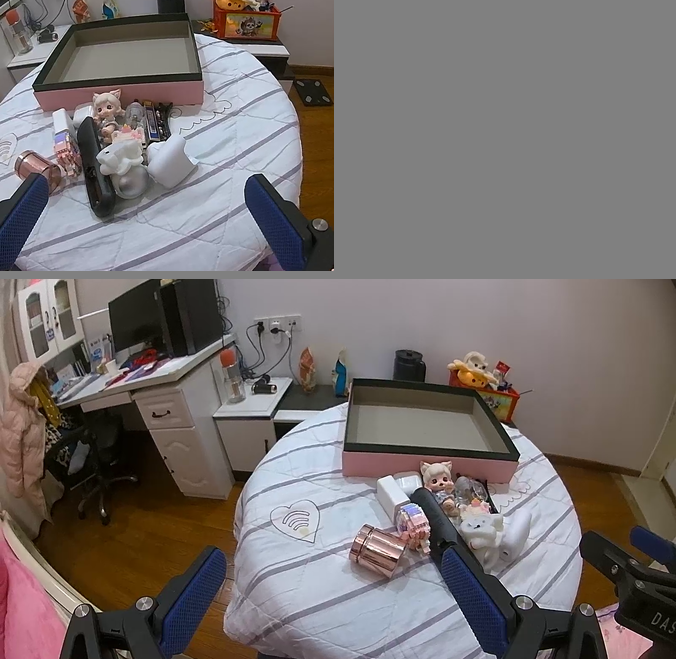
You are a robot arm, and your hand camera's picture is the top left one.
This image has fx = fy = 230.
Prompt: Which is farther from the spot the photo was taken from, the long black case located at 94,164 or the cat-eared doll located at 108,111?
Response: the cat-eared doll

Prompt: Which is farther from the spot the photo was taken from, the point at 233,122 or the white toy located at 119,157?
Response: the point at 233,122

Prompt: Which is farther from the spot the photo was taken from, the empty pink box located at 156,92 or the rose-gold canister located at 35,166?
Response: the empty pink box

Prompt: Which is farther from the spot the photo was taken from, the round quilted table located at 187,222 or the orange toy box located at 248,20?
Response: the orange toy box

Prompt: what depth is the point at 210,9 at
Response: 117.4 centimetres

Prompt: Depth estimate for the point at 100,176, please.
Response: 26.5 centimetres

